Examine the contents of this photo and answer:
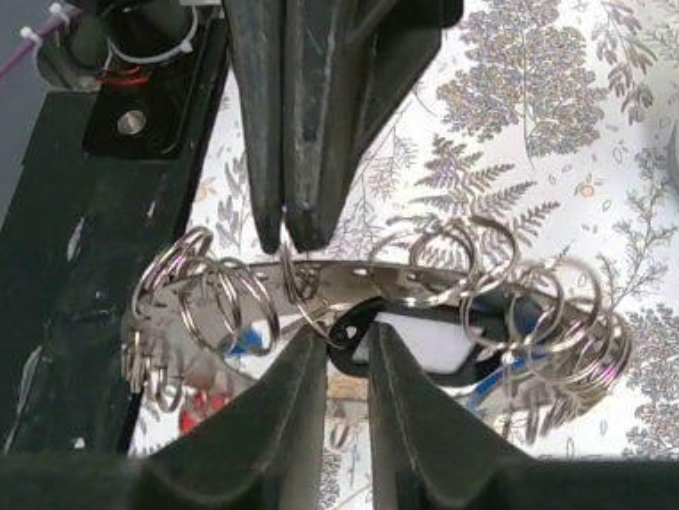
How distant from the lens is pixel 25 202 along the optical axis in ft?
1.536

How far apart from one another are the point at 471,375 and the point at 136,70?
15.90 inches

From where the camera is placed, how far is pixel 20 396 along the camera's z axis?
0.404 m

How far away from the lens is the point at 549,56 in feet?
1.513

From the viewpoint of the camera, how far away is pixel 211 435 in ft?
0.283

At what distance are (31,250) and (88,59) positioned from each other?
158 millimetres

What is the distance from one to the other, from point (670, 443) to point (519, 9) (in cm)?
30.2

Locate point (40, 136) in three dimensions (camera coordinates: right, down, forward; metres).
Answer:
(-0.210, -0.083, 0.493)

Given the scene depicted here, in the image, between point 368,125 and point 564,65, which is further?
point 564,65

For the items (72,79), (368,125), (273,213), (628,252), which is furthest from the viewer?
(72,79)

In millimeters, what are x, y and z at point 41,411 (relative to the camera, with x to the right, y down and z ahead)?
(-169, 88, 399)

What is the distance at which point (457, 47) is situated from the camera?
47.6 centimetres

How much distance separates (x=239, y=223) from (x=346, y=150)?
0.307 m

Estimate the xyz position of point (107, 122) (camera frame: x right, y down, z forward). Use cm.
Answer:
(-16.0, -9.2, 48.4)

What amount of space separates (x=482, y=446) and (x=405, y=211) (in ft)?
1.135

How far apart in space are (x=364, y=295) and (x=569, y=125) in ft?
1.043

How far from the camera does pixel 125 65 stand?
50.0 cm

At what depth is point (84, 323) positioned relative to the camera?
42.1 cm

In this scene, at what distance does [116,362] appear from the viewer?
40.6 centimetres

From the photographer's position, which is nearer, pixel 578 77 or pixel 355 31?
pixel 355 31

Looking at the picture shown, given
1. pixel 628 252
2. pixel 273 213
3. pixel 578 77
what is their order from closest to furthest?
pixel 273 213, pixel 628 252, pixel 578 77

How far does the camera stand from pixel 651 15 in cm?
46.5

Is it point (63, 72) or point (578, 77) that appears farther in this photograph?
point (63, 72)
